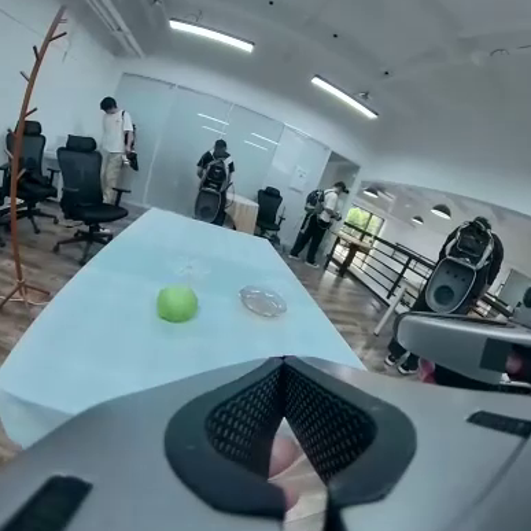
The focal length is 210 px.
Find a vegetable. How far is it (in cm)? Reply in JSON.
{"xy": [179, 306], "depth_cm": 44.0}
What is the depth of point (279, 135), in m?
3.643
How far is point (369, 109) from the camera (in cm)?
262.8
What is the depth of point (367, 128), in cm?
394.4
